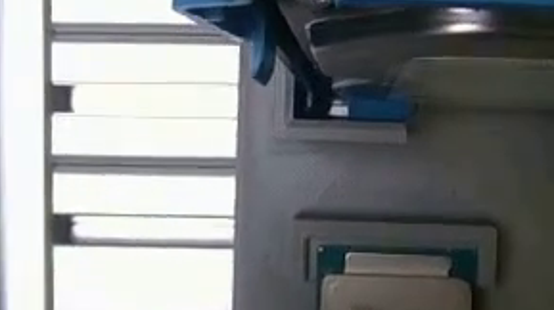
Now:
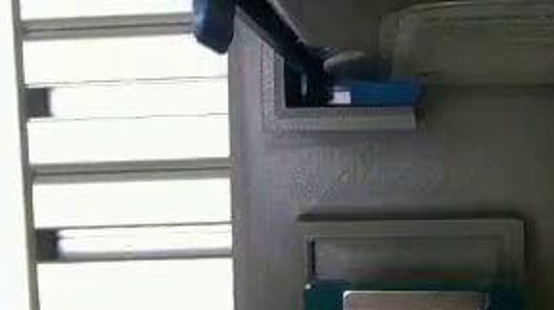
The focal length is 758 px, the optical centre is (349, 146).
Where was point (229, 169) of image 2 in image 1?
[235, 168]
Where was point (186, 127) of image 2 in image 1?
[199, 127]
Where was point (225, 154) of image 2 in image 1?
[232, 154]
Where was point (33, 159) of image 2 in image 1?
[55, 150]
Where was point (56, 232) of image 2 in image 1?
[71, 218]
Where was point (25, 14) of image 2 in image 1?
[55, 17]
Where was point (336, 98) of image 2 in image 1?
[335, 110]
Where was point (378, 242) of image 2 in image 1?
[367, 241]
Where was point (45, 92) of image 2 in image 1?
[68, 89]
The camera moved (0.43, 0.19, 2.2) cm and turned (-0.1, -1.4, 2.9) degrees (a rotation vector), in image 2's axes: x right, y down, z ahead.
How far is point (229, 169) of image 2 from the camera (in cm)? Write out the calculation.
Same point in image 1: (235, 168)
Lens distortion: small
With the camera's turn undone = (235, 168) rotated by (0.1, 1.4, -2.9) degrees = (255, 172)
Parallax in x = 255 - 229 = 26 px
Pixels from centre = 255 - 349 = -94 px
Depth = (focal length · move right - pixels from centre · move ahead) / parallax = (758 · 0.43 - (-94) · 2.2) / 26 = (325.94 - (-206.8)) / 26 = 532.74 / 26 = 20.5 cm
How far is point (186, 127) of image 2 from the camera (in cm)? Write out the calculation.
Same point in image 1: (199, 127)
Lens distortion: small
With the camera's turn undone = (199, 127) rotated by (0.1, 1.4, -2.9) degrees = (217, 133)
Parallax in x = 217 - 186 = 31 px
Pixels from centre = 217 - 349 = -132 px
Depth = (focal length · move right - pixels from centre · move ahead) / parallax = (758 · 0.43 - (-132) · 2.2) / 31 = (325.94 - (-290.4)) / 31 = 616.34 / 31 = 19.9 cm
